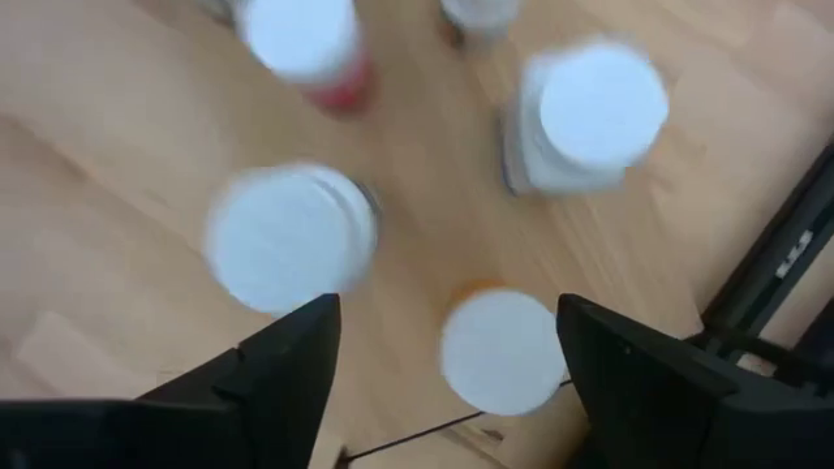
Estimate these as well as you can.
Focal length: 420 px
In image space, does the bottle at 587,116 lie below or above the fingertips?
above
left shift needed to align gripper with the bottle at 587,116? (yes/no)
no
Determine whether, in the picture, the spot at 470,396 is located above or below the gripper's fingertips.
below
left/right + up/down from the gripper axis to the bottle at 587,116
right by 1.7 in, up by 1.8 in
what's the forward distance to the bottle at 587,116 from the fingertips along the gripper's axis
1.6 in
